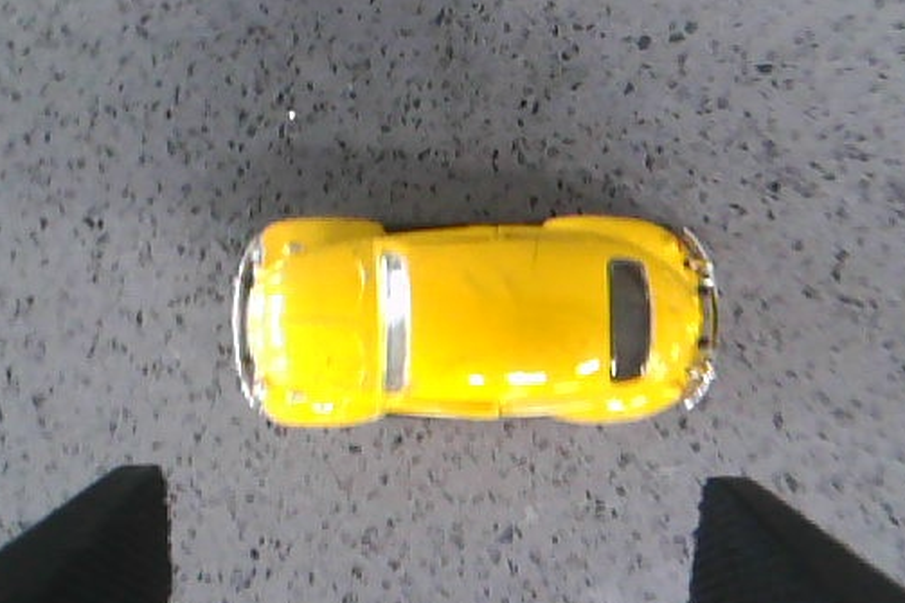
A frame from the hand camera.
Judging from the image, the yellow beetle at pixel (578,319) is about 11.5 cm long.
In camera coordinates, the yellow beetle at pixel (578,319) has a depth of 18.5 cm.
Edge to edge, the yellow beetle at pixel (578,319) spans 4.1 cm.
